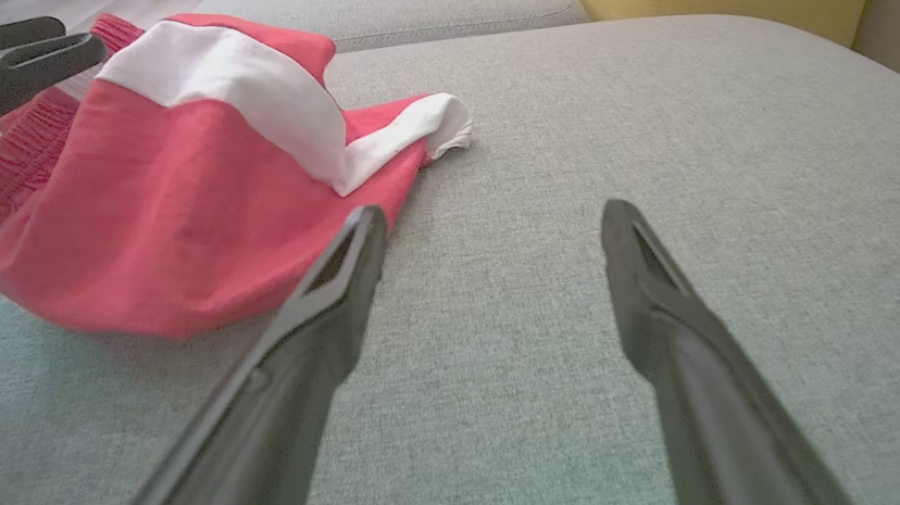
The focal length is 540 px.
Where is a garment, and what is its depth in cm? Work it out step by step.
Position in the image: (167, 184)
Edges: (49, 320), (327, 39)
Size in the image = sqrt((327 - 49)^2 + (320 - 39)^2) = 395 px
Physical size: about 15.4 cm
Distance from the camera = focal length * physical size / size in the image = 540 * 15.4 / 395 = 21.1 cm
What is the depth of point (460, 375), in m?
0.191
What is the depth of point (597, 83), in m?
0.364
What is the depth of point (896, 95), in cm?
34.8
